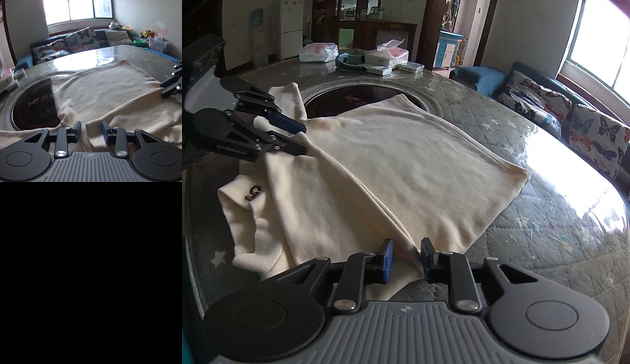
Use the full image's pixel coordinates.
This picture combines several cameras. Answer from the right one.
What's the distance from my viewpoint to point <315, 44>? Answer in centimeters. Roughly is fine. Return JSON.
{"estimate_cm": 54}
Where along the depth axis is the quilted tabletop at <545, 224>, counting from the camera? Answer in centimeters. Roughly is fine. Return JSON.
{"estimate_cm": 22}
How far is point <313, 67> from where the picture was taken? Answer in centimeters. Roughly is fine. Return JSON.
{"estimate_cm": 52}
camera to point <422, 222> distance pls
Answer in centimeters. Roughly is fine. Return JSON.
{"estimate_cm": 20}
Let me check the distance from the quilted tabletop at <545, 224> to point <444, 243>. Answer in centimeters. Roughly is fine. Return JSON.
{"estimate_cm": 15}
